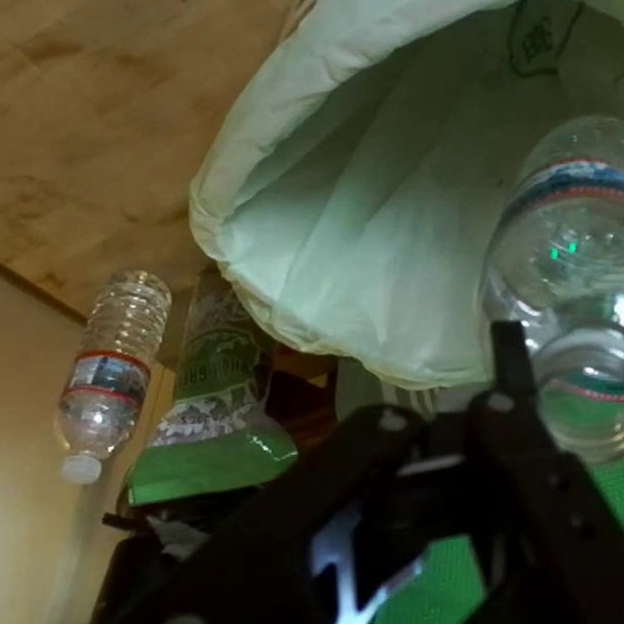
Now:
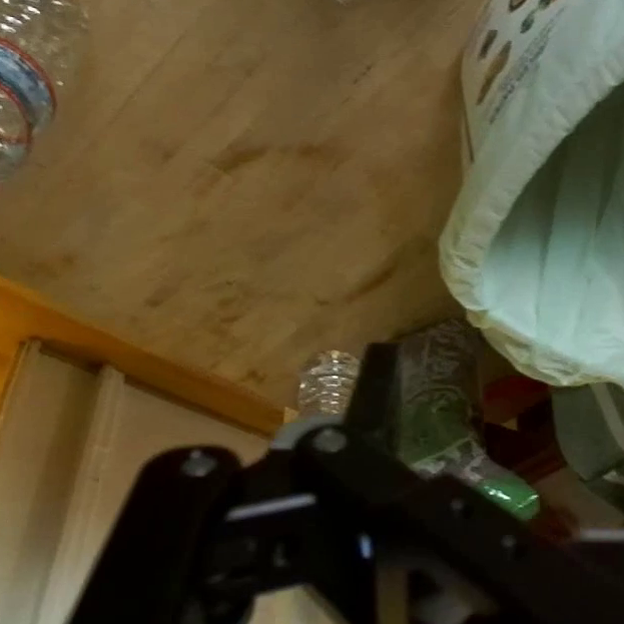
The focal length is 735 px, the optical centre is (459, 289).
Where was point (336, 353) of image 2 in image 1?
[143, 273]
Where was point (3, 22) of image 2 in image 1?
out of view
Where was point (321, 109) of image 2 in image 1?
[144, 19]
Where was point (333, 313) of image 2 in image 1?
[144, 232]
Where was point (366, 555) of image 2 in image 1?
on the gripper
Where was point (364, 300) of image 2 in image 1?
[178, 227]
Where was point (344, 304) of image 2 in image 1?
[156, 227]
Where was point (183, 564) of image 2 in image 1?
on the gripper
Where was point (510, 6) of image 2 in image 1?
out of view
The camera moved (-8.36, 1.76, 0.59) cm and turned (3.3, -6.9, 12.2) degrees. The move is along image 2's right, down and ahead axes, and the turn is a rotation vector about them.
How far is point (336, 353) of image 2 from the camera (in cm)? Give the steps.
Same point in image 1: (143, 273)
Lens distortion: small
Without the rotation = (143, 273) rotated by (-3.3, 6.9, -12.2) degrees = (250, 370)
Parallax in x = 250 - 336 = -86 px
Pixels from centre = 250 - 459 = -209 px
Depth = (focal length * move right - pixels from centre * move ahead) / parallax = (735 * (-8.36) - (-209) * 0.59) / (-86) = (-6144.6 - (-123.31)) / (-86) = -6021.29 / (-86) = 70.0 cm
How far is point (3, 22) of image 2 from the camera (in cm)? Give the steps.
Same point in image 1: out of view, so can't triangulate
Estimated depth: about 38.0 cm
